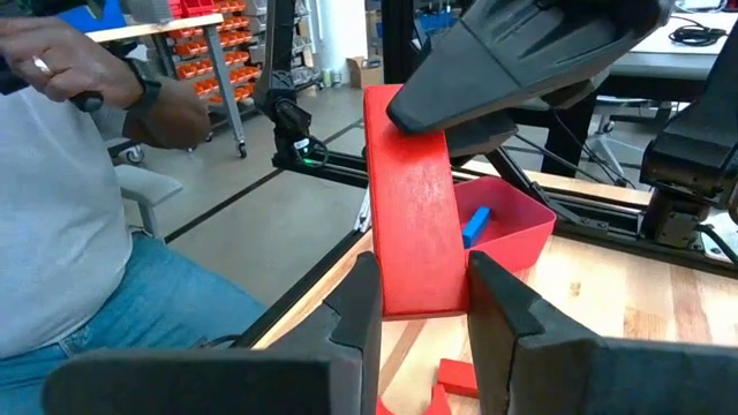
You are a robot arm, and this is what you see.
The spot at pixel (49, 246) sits 0.562 m from the camera.
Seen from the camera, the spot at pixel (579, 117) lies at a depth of 0.785 m.
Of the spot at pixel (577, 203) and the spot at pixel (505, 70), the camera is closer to the spot at pixel (505, 70).
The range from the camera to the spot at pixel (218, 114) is 3.113 m.
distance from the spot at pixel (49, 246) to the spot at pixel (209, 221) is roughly 1.563 m
